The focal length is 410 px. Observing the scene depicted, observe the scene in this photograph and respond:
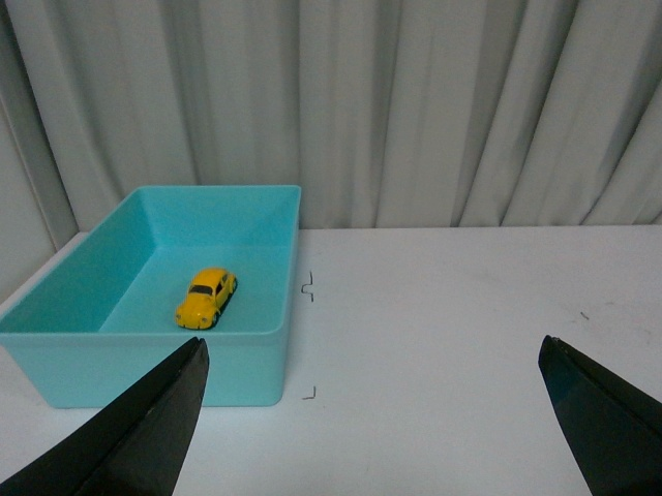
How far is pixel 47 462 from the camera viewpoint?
0.06 m

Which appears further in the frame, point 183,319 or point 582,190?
point 582,190

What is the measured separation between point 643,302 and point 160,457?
0.63 meters

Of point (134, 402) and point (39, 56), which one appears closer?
point (134, 402)

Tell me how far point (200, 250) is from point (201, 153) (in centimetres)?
14.2

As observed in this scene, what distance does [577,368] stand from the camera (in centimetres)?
8.7

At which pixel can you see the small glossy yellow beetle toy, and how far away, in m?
[205,296], 0.456 m

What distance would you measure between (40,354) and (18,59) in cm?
41.8

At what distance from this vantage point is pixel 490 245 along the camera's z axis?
66.7cm

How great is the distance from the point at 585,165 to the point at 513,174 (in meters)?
0.10

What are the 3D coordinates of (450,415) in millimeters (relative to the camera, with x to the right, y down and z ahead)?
(111, 150, 381)

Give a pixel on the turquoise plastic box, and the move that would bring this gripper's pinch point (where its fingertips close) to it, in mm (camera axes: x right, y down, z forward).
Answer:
[249,362], offset (-76, 68, 238)

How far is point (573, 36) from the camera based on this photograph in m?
0.52

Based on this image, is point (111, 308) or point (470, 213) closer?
point (111, 308)

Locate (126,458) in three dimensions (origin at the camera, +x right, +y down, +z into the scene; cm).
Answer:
(-3.4, 3.4, 6.8)

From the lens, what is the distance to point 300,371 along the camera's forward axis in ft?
1.39

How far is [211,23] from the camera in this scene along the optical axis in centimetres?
49.5

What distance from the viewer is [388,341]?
0.46m

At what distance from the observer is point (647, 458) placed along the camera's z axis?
0.234 ft
